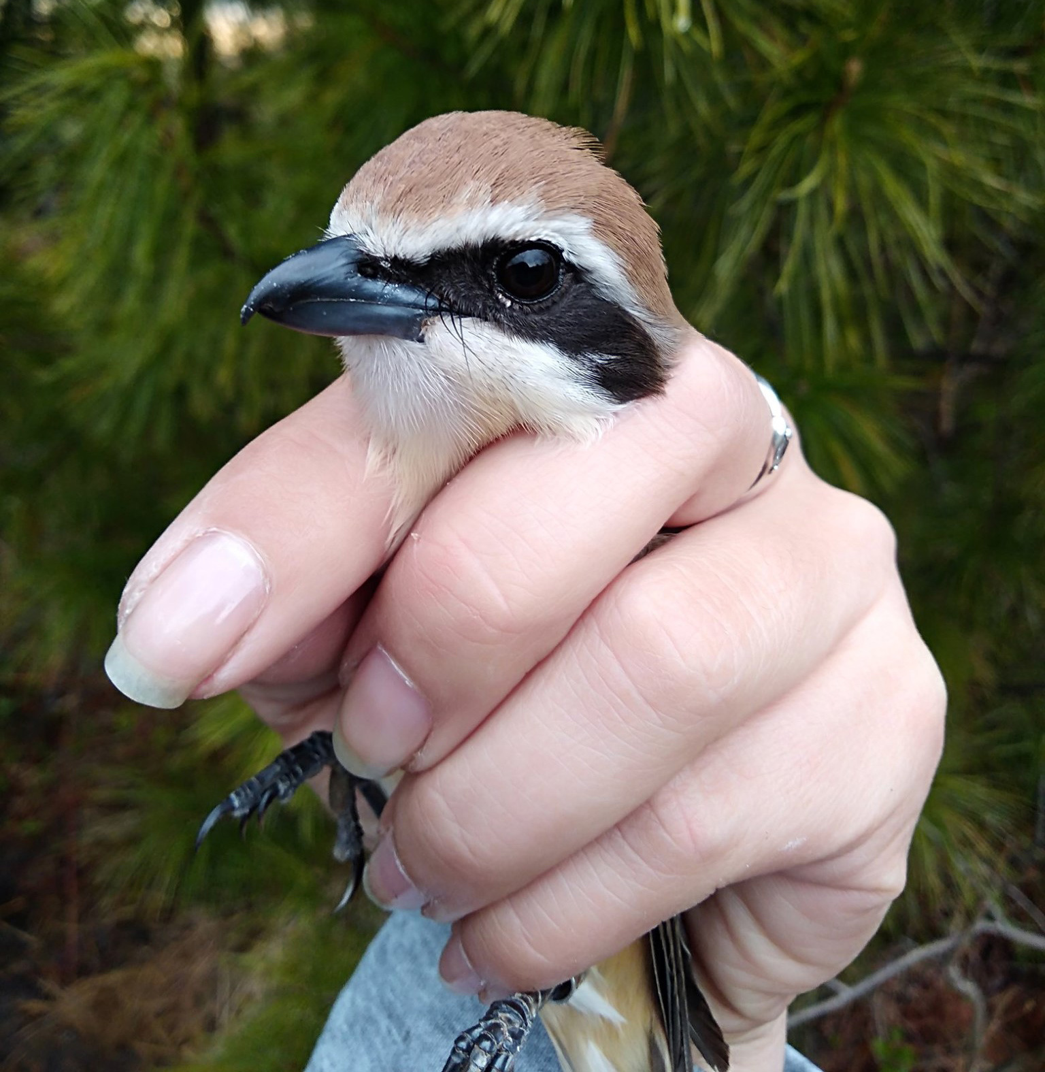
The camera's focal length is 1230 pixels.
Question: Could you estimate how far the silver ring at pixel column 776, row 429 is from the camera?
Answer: 146 mm

